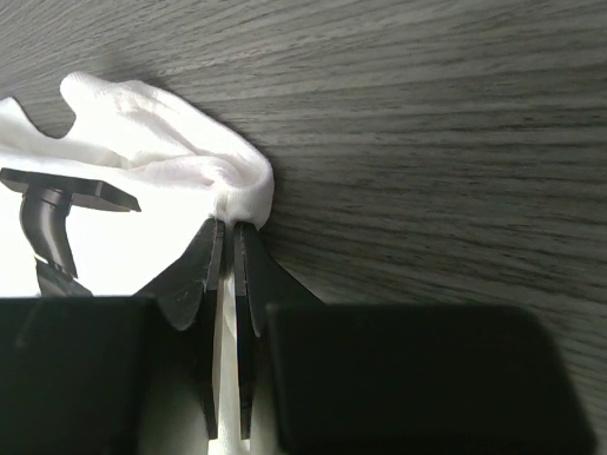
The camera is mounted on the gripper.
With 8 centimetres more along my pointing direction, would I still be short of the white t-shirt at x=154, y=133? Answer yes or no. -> no
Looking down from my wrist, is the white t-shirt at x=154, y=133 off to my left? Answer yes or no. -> yes
